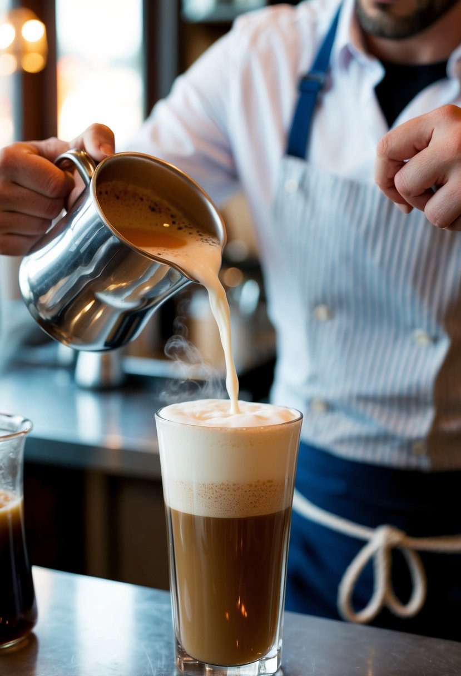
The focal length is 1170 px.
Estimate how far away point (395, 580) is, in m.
1.012
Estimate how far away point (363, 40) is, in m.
0.999
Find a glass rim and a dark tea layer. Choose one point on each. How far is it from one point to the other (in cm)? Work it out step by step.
Glass rim: pixel (231, 426), depth ~ 65.0 cm
Dark tea layer: pixel (228, 583), depth ~ 66.2 cm
Offset across the image ~ 9.0 cm
Depth offset = 66.2 - 65.0 = 1.2 cm
Straight-line distance = sqrt(offset across the image**2 + depth offset**2) = sqrt(9.0**2 + 1.2**2) = 9.1 cm
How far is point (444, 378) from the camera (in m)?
0.978
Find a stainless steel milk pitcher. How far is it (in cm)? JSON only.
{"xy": [102, 261], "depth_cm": 68.3}
